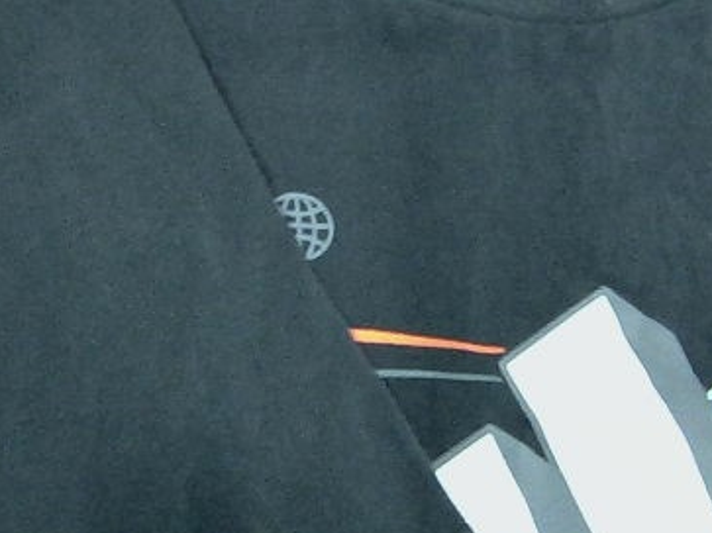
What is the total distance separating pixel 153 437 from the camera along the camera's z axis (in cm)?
19.8

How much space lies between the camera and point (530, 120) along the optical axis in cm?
25.0

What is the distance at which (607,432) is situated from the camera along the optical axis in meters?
0.228

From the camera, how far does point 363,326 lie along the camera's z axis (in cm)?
22.1

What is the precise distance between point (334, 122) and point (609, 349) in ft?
0.301

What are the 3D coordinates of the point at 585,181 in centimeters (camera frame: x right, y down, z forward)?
(6.2, -2.3, 24.9)

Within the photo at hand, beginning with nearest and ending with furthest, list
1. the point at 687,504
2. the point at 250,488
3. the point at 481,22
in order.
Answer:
the point at 250,488, the point at 687,504, the point at 481,22

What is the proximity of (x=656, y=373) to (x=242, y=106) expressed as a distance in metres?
0.126

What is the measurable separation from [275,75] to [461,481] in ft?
0.366

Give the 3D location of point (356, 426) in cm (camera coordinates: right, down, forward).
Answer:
(0.0, 3.7, 21.0)

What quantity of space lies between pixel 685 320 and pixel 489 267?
57mm

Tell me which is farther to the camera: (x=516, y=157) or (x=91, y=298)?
(x=516, y=157)

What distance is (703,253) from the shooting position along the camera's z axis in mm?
254

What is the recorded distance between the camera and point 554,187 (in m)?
0.246

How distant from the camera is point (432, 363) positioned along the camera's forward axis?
0.223 m

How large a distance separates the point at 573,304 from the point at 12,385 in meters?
0.139

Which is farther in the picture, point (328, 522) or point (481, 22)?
point (481, 22)

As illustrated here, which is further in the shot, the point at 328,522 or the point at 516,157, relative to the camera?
the point at 516,157

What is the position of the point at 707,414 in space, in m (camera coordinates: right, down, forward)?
(0.090, 0.038, 0.237)

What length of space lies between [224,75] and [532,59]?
0.086 metres

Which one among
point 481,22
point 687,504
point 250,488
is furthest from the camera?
point 481,22

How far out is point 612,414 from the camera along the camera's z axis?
0.230 m

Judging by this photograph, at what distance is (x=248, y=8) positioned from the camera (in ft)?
0.780
